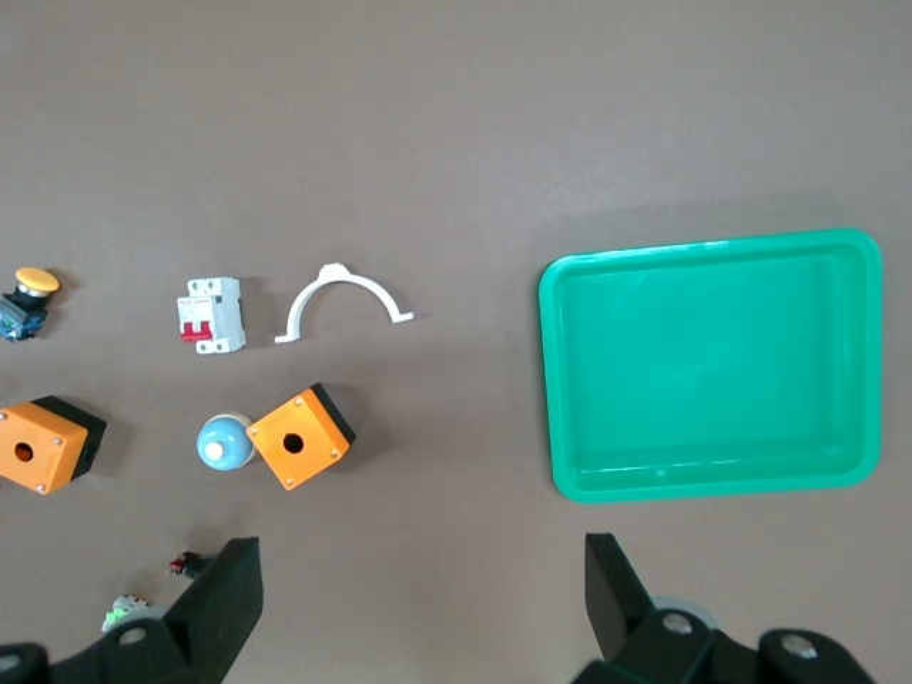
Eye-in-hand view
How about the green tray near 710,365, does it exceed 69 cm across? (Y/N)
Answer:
N
